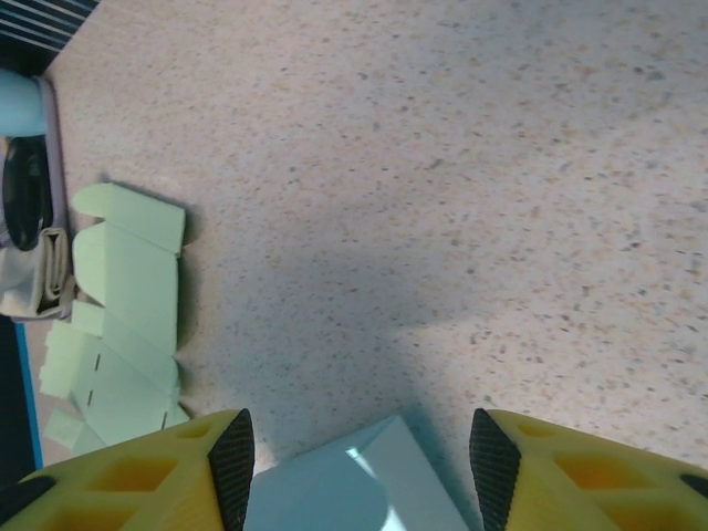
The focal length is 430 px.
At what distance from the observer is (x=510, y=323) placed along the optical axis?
0.22 m

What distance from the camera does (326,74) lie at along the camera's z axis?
277 mm

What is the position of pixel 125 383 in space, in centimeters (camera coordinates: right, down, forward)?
(-24.7, 12.2, 46.2)

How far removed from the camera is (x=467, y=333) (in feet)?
0.76

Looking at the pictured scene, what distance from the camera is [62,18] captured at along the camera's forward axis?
1.521 feet

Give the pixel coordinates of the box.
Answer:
(332,497)

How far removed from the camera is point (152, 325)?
0.42 metres

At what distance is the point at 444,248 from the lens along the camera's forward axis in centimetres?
23.7

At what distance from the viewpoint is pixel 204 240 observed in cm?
36.7

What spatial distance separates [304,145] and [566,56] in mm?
163

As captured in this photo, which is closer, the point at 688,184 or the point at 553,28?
the point at 688,184

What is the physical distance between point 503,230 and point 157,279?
12.90 inches

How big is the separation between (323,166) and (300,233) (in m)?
0.05

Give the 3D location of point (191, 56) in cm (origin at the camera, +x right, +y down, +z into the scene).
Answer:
(-13.7, -17.9, 36.0)

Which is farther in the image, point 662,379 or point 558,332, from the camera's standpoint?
point 558,332

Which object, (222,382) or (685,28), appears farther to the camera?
(222,382)

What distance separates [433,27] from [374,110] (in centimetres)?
5.4

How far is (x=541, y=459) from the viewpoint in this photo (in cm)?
6.7
